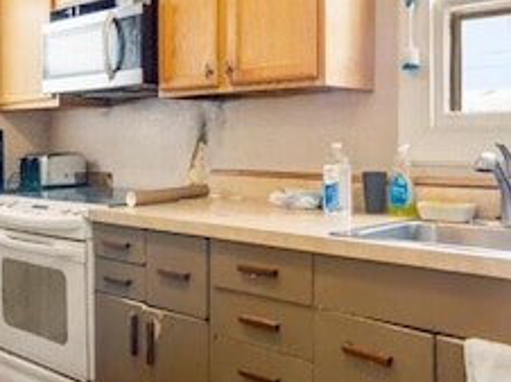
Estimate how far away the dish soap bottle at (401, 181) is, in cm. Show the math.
Edge pixels: (400, 144), (403, 217)
Actual span ≈ 25.9 cm
Apparent span = √((403 − 400)² + (217 − 144)²) = 73 px
Focal length ≈ 630 px
Distance from the camera = focal length × actual span ÷ apparent span = 630 × 25.9 ÷ 73 = 223.5 cm
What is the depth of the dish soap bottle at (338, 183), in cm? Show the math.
Edge pixels: (337, 141), (337, 215)
Actual span ≈ 26.3 cm
Apparent span = 215 − 141 = 74 px
Distance from the camera = focal length × actual span ÷ apparent span = 630 × 26.3 ÷ 74 = 223.9 cm
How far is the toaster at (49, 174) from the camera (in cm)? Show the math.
Edge pixels: (18, 173), (88, 168)
Actual span ≈ 40.0 cm
Apparent span = √((88 − 18)² + (173 − 168)²) = 70 px
Distance from the camera = focal length × actual span ÷ apparent span = 630 × 40.0 ÷ 70 = 360.0 cm
